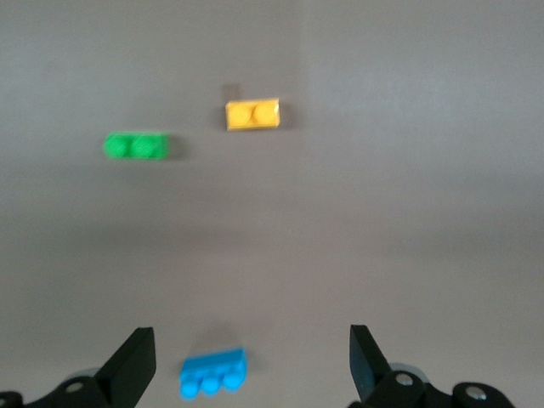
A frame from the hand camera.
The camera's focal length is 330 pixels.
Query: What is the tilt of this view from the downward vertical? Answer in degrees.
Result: 12
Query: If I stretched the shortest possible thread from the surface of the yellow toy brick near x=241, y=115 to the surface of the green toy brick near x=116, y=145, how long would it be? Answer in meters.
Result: 0.082
